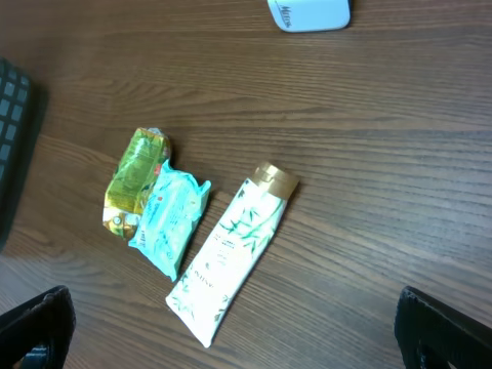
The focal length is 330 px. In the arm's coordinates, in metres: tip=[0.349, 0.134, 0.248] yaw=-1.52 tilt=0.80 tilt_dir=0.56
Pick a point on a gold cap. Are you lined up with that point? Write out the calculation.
Gold cap: at (278, 182)
Spot straight below the gripper: (353, 278)
Offset right in the picture ≈ -0.060 m
Offset up in the picture ≈ 0.092 m
Picture right, in the arm's axes = (cos(yaw), sin(yaw)) = (cos(-1.52), sin(-1.52)) = (0.051, -0.999)
Picture up, in the arm's axes = (-sin(yaw), cos(yaw)) = (0.999, 0.051)
Move = offset right × picture right + offset up × picture up = -0.060 × (0.051, -0.999) + 0.092 × (0.999, 0.051) = (0.089, 0.065) m
Target = tip + move = (0.349, 0.134) + (0.089, 0.065) = (0.438, 0.199) m
Distance to move = √(0.089² + 0.065²) = 0.110 m
Lined up (within 0.02 m)? 0.110 ≥ 0.02, so no
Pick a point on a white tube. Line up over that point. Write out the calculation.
White tube: at (200, 297)
Spot straight below the gripper: (353, 278)
Offset right in the picture ≈ -0.159 m
Offset up in the picture ≈ -0.023 m
Picture right, in the arm's axes = (cos(yaw), sin(yaw)) = (cos(-1.52), sin(-1.52)) = (0.051, -0.999)
Picture up, in the arm's axes = (-sin(yaw), cos(yaw)) = (0.999, 0.051)
Move = offset right × picture right + offset up × picture up = -0.159 × (0.051, -0.999) + (-0.023) × (0.999, 0.051) = (-0.031, 0.158) m
Target = tip + move = (0.349, 0.134) + (-0.031, 0.158) = (0.318, 0.292) m
Distance to move = √((-0.031)² + 0.158²) = 0.161 m
Lined up to begin with (within 0.02 m)? 0.161 ≥ 0.02, so no
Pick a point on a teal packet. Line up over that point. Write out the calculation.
Teal packet: at (175, 206)
Spot straight below the gripper: (353, 278)
Offset right in the picture ≈ -0.198 m
Offset up in the picture ≈ 0.082 m
Picture right, in the arm's axes = (cos(yaw), sin(yaw)) = (cos(-1.52), sin(-1.52)) = (0.051, -0.999)
Picture up, in the arm's axes = (-sin(yaw), cos(yaw)) = (0.999, 0.051)
Move = offset right × picture right + offset up × picture up = -0.198 × (0.051, -0.999) + 0.082 × (0.999, 0.051) = (0.072, 0.202) m
Target = tip + move = (0.349, 0.134) + (0.072, 0.202) = (0.421, 0.336) m
Distance to move = √(0.072² + 0.202²) = 0.214 m
Lined up to begin with (within 0.02 m)? 0.214 ≥ 0.02, so no
